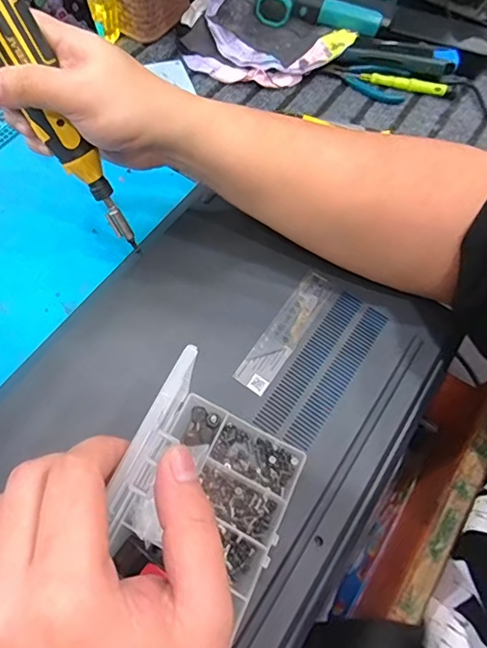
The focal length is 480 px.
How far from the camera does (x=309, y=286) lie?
38.0cm

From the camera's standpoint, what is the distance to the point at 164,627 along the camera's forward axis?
176 millimetres

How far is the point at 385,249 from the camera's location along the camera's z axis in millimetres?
347

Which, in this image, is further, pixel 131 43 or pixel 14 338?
pixel 131 43

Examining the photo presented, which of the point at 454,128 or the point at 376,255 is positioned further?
the point at 454,128

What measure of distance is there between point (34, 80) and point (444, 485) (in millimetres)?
390

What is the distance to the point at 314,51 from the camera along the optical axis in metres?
0.503

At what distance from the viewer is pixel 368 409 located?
1.148ft

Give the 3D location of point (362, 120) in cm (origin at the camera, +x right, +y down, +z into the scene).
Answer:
(12.0, -21.1, 49.7)

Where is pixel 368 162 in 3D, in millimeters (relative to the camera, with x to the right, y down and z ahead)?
(82, -108, 324)

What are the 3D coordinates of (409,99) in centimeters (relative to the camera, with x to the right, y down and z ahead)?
(17.2, -23.9, 51.5)

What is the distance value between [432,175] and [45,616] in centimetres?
31.8

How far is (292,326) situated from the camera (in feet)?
1.198

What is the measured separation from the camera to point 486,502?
323 millimetres

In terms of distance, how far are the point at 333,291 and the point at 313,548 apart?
0.180 metres

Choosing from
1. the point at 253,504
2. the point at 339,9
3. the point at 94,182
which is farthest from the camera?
the point at 339,9

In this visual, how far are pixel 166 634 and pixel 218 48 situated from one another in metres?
0.533

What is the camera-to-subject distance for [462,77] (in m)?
0.537

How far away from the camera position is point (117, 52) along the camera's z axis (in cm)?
29.4

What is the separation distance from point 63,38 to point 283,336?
0.837 feet

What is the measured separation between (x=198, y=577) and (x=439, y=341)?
10.30 inches

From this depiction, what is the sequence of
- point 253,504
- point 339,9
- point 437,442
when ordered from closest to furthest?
point 253,504 < point 437,442 < point 339,9

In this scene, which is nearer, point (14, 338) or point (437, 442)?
point (14, 338)
